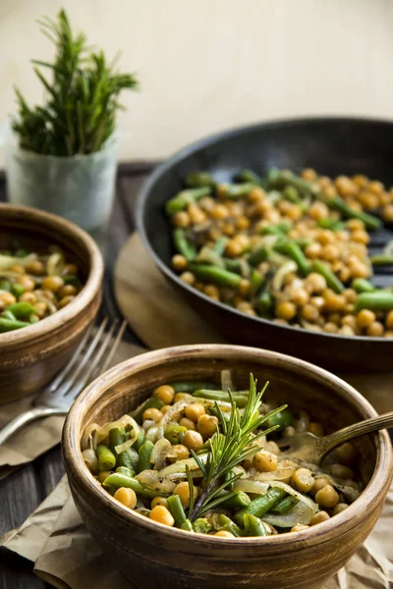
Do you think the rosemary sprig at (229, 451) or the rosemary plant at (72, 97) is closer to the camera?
the rosemary sprig
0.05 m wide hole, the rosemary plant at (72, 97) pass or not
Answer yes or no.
no
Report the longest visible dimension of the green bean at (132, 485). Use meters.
roughly 0.029 m
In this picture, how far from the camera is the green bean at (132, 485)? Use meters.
roughly 0.536 m
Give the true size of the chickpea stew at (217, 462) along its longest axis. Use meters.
roughly 0.131 m
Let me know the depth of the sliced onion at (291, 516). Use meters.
roughly 0.539 m
